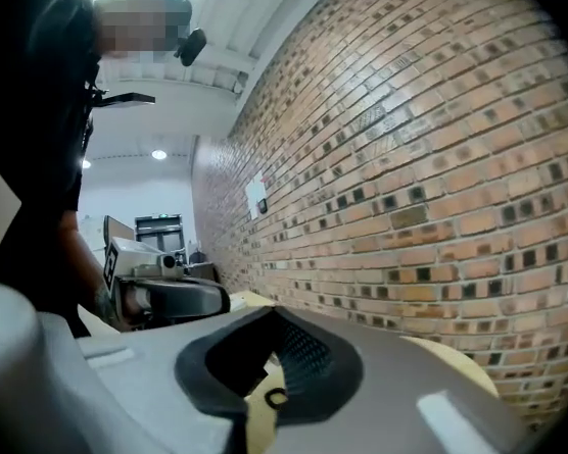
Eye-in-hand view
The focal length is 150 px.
depth of the spot at pixel x=288, y=114 -> Somewhere near 0.79 m.
depth of the spot at pixel x=183, y=195 -> Somewhere near 4.92 m.
depth of the spot at pixel x=179, y=170 -> Somewhere near 4.94 m.
